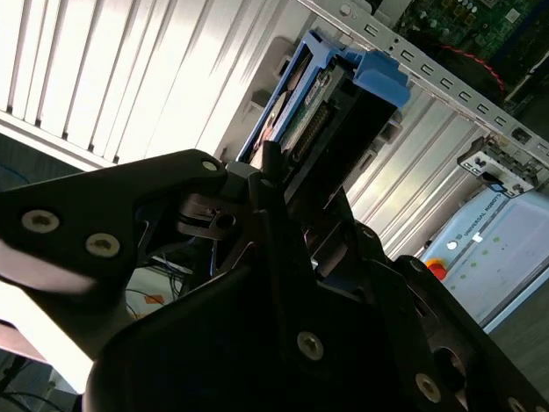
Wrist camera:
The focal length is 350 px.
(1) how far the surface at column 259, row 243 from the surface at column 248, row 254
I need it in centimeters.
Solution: About 0.6 centimeters apart.
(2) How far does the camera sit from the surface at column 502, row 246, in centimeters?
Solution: Close to 56.1 centimeters.
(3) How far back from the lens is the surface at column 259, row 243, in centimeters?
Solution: Close to 9.2 centimeters.
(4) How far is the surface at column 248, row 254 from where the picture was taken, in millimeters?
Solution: Maybe 96 millimeters.
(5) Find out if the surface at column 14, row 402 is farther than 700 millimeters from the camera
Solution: yep
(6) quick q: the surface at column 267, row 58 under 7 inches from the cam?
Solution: nope
